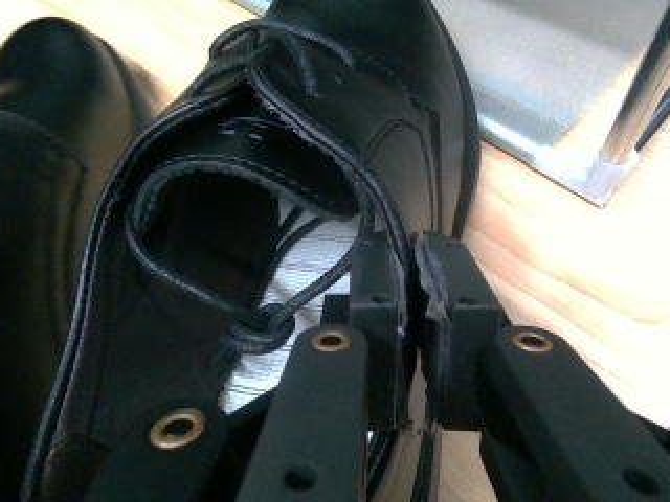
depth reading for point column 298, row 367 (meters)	0.07
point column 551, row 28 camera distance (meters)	0.23
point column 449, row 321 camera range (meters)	0.08
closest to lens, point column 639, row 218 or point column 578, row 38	point column 639, row 218
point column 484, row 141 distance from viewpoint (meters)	0.21
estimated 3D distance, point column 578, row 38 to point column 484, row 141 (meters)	0.08
